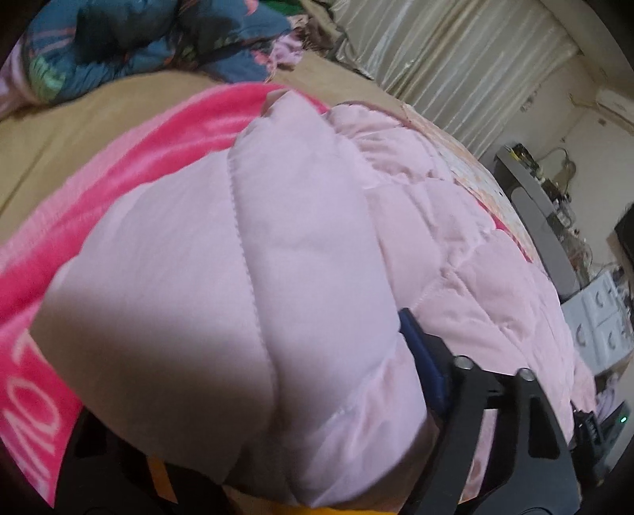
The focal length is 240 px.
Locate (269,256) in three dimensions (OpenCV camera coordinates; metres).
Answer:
(-0.014, 0.001, 0.072)

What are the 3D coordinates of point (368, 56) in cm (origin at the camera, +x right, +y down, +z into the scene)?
(49.9, -187.8, 173.8)

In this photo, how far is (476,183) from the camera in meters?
0.735

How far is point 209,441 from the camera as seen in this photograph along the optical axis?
4.5 centimetres

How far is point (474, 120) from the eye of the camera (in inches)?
72.37

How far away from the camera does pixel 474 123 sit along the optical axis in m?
1.857

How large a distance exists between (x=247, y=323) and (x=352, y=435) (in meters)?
0.045

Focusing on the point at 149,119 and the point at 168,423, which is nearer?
the point at 168,423

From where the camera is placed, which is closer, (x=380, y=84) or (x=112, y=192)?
(x=112, y=192)

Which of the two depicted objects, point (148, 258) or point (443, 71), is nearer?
point (148, 258)

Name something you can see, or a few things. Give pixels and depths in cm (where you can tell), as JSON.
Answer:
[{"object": "tan bed sheet", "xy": [79, 118]}, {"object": "bright pink blanket", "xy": [131, 158], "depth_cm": 17.9}]

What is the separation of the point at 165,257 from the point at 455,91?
2651mm

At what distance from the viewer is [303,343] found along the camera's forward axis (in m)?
0.063

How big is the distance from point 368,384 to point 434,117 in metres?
2.626

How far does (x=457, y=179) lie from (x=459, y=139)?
2061 millimetres

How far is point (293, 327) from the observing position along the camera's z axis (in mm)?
64

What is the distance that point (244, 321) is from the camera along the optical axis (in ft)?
0.198

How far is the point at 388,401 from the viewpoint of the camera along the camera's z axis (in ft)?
0.210
